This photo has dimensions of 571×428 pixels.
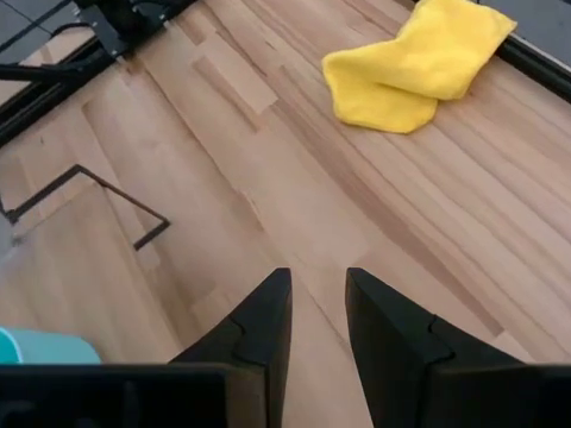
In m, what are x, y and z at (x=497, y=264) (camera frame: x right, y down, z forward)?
(0.232, 0.055, 0.416)

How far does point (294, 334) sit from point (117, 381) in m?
0.427

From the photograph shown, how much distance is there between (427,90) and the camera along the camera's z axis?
0.490 meters

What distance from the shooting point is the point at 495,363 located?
0.058 metres

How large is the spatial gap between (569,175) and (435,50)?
218 mm

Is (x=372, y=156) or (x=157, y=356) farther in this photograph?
(x=372, y=156)

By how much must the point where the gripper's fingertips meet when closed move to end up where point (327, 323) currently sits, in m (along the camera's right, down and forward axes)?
(0.037, 0.106, 0.330)

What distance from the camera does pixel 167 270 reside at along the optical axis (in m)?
0.520

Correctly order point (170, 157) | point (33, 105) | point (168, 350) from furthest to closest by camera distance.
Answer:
point (33, 105) > point (170, 157) > point (168, 350)

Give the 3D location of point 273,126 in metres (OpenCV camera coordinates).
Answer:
(-0.018, -0.128, 0.568)

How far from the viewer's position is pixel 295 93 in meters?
0.582

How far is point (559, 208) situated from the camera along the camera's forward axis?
422 mm

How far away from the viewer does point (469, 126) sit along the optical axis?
19.21 inches

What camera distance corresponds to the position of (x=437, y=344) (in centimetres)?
6.5

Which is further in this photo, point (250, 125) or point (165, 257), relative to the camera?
point (250, 125)

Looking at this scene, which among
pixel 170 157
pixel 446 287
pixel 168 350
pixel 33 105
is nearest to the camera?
pixel 168 350

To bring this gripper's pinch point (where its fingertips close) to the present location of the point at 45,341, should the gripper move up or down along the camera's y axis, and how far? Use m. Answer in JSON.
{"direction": "down", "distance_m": 0.075}

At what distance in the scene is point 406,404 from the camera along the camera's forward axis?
0.068 meters

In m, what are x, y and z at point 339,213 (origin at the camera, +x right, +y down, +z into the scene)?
(0.068, -0.001, 0.487)

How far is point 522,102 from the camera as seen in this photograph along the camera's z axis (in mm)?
482

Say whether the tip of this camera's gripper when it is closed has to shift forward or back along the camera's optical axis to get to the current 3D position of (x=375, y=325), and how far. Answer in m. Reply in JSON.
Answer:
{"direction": "back", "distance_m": 0.027}

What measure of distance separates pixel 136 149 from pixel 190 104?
11.5 centimetres

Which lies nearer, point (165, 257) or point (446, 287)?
point (446, 287)

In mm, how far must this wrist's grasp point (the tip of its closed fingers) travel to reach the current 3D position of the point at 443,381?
55

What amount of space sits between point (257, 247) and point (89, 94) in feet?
1.527

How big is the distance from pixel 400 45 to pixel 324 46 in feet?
0.500

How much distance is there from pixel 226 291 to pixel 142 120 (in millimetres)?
341
